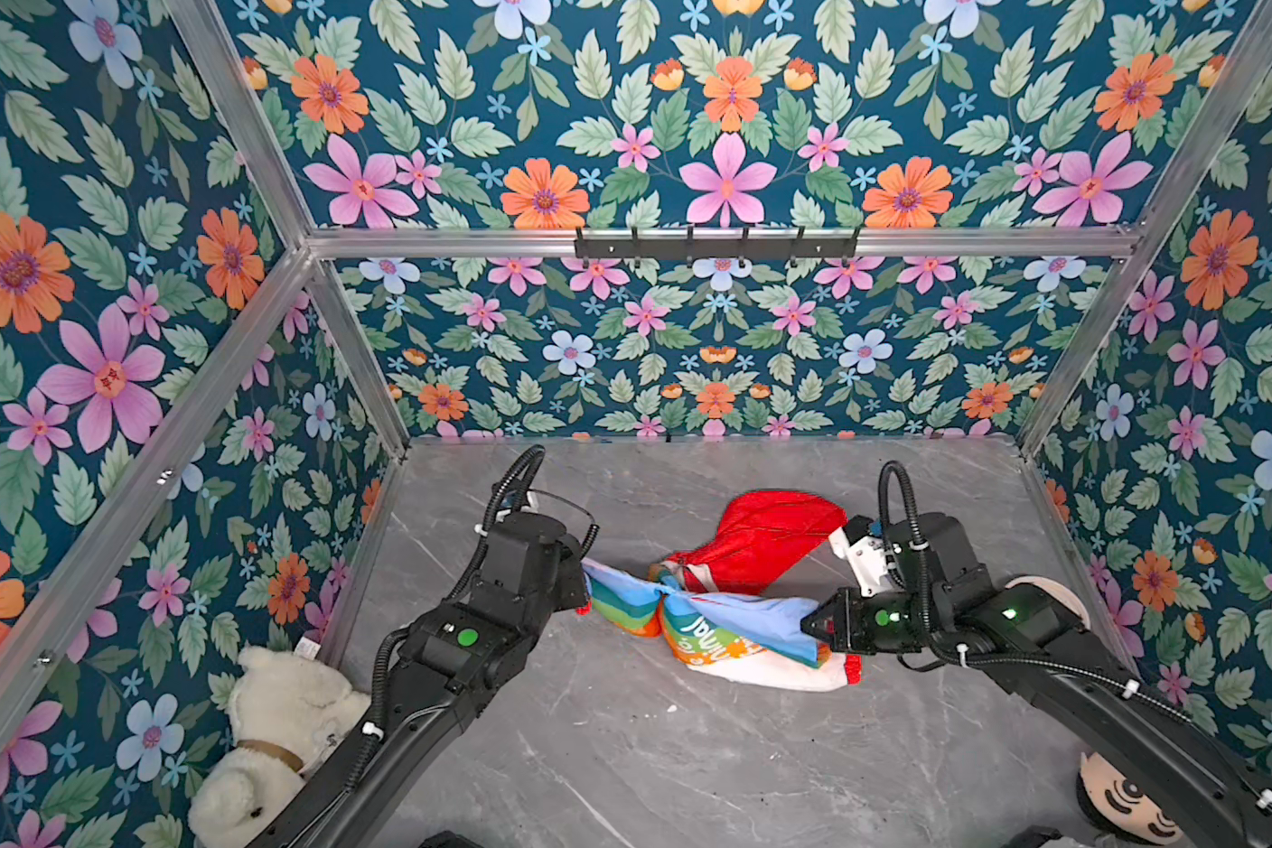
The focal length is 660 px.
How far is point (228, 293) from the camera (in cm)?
82.3
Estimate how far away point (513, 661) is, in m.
0.553
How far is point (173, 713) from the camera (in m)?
0.745
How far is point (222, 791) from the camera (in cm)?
72.7
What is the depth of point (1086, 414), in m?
1.110
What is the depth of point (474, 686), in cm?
51.2
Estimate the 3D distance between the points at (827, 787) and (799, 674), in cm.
14.6
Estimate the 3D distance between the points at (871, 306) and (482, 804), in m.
0.918
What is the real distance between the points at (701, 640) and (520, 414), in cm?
59.4
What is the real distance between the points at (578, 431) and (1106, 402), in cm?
89.9
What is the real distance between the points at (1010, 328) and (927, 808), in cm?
75.4
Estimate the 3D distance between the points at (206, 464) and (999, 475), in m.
1.203
